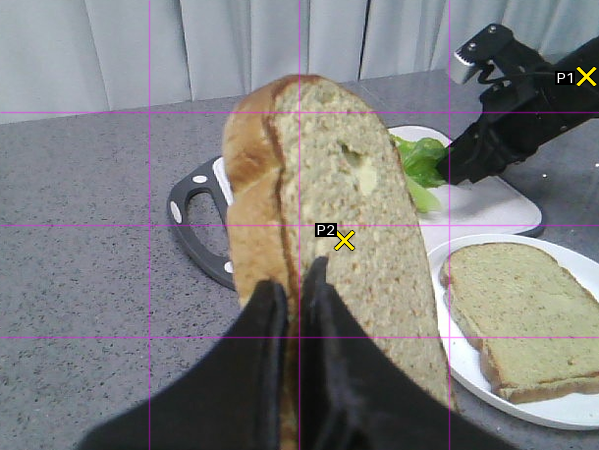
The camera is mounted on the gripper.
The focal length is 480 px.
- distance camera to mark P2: 14.1 centimeters
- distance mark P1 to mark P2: 33.8 centimeters
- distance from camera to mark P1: 37.6 centimeters
